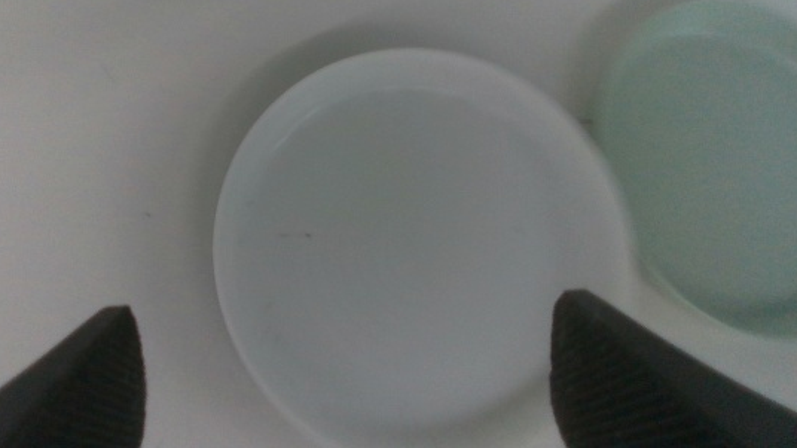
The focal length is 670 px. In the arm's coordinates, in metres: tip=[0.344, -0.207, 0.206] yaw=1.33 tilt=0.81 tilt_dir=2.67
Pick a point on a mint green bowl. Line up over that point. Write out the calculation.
Mint green bowl: at (701, 104)
Going straight down, the gripper lands at: (251, 418)
Gap right in the image ~ 0.248 m
Gap up in the image ~ 0.159 m
Image right, in the arm's axes = (cos(yaw), sin(yaw)) = (cos(1.33), sin(1.33)) = (0.238, 0.971)
Image up, in the arm's axes = (-sin(yaw), cos(yaw)) = (-0.971, 0.238)
Move = gap right * image right + gap up * image up = 0.248 * (0.238, 0.971) + 0.159 * (-0.971, 0.238) = (-0.095, 0.279) m
Target = tip + move = (0.344, -0.207) + (-0.095, 0.279) = (0.249, 0.072) m
Distance to move = sqrt((-0.095)**2 + 0.279**2) = 0.295 m
Lined up to begin with (within 0.02 m)? 0.295 >= 0.02, so no
